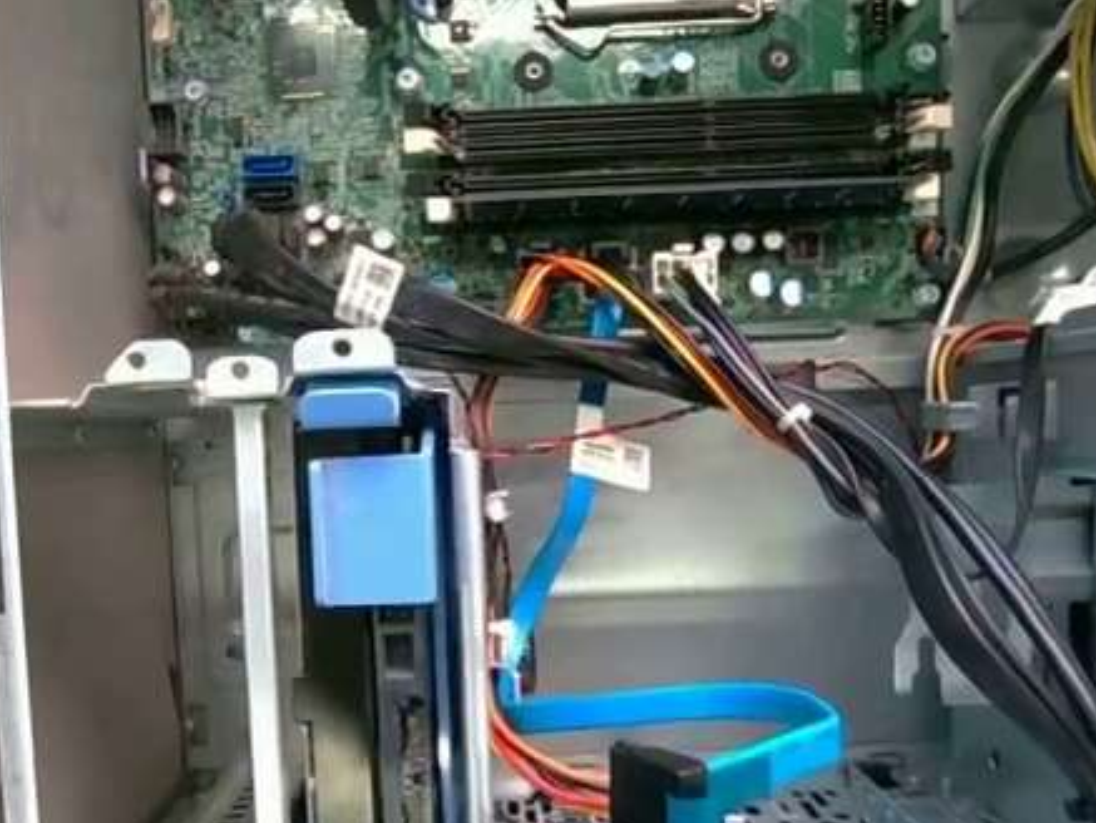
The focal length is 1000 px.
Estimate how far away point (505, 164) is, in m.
0.300
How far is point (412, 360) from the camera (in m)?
0.251
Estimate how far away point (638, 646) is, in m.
0.332
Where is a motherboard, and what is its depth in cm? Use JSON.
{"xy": [462, 76], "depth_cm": 30.4}
